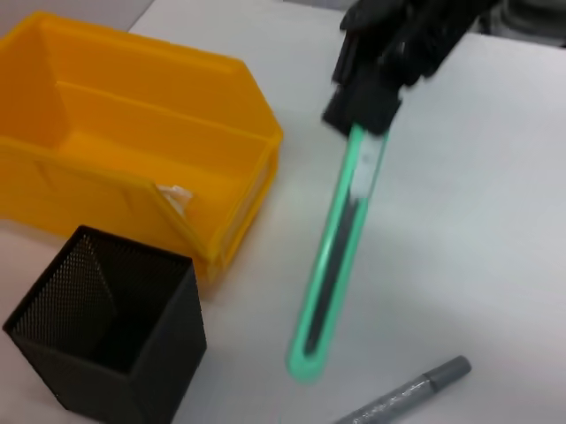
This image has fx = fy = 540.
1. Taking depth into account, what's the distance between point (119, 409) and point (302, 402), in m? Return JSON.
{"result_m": 0.118}
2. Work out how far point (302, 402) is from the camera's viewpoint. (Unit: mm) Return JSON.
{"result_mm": 358}
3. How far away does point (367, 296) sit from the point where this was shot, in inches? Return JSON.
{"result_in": 16.2}
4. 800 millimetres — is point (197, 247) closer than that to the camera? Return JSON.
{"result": true}
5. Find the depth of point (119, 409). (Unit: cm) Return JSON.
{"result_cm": 30.8}
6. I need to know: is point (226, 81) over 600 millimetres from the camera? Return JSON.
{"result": false}
